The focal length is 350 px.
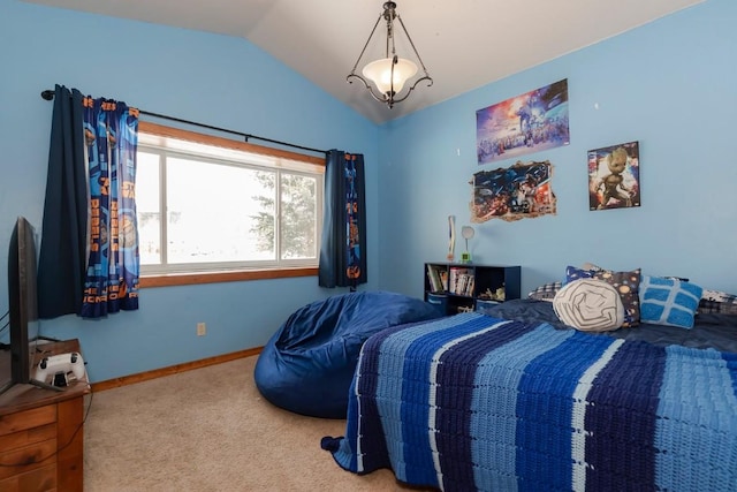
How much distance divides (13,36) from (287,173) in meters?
2.12

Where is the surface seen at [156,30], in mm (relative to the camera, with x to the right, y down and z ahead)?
(-1677, -1700, 2770)

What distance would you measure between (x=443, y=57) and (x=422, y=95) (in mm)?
595

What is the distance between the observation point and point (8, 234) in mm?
2242

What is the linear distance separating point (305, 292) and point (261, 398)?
1.45m

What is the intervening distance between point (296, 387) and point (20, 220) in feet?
4.93

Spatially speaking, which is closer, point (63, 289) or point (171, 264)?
point (63, 289)

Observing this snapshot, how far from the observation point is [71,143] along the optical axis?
233 cm

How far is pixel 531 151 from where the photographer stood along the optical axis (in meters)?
3.01

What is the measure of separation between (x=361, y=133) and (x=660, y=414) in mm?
3807

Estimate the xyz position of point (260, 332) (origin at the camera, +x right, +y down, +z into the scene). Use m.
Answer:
(-1.04, 0.83, 3.37)

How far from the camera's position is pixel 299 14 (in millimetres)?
2854

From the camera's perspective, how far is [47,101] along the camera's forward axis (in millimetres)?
2355

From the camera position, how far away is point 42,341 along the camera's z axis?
6.99 ft

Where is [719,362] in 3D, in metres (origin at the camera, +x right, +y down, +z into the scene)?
(1.25, 0.41, 1.25)

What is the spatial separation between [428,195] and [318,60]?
1.74 metres

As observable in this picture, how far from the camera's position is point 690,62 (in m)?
2.27

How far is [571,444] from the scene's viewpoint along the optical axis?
1058 mm

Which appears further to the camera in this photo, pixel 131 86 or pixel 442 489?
pixel 131 86

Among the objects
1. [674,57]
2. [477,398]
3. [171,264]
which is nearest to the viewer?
[477,398]

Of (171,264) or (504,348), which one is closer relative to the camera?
(504,348)

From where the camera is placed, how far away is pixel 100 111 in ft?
8.07

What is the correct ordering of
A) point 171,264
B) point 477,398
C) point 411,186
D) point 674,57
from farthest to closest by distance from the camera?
point 411,186 → point 171,264 → point 674,57 → point 477,398
